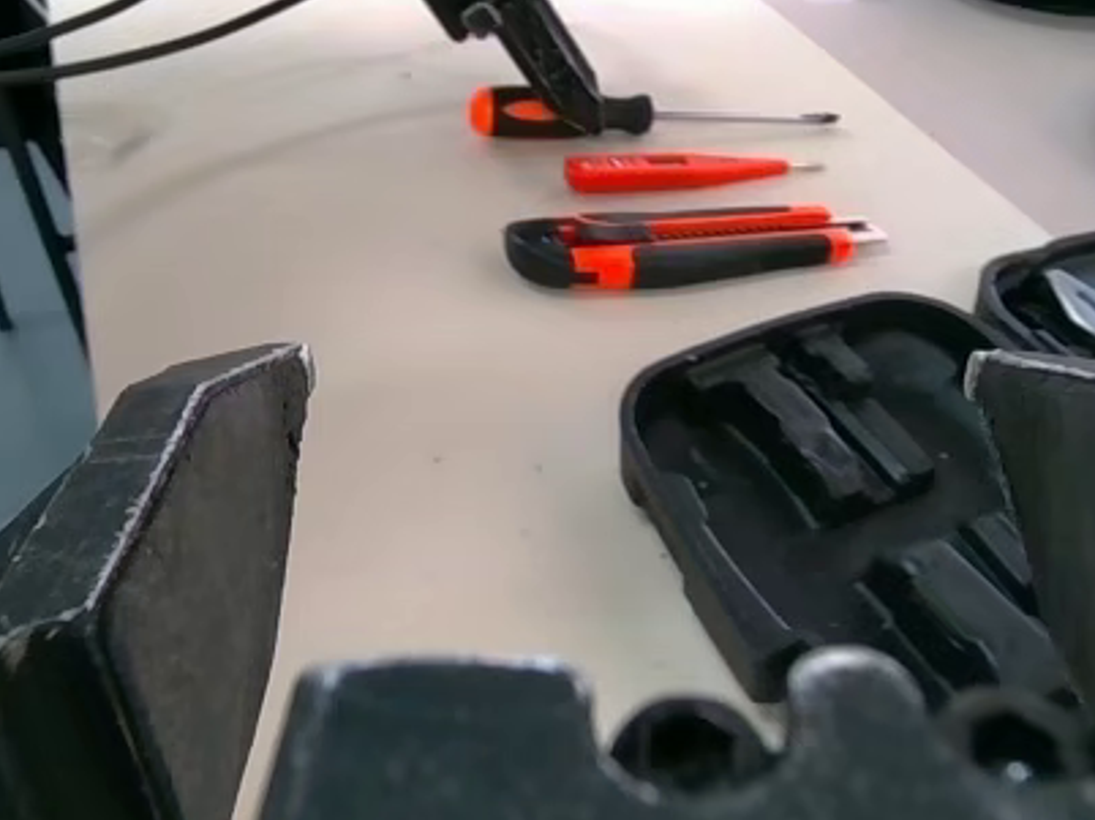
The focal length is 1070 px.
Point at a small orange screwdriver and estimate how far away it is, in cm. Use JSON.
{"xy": [595, 175], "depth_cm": 41.7}
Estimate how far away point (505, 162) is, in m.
0.447
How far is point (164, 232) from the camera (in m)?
0.396
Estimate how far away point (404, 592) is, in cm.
27.8
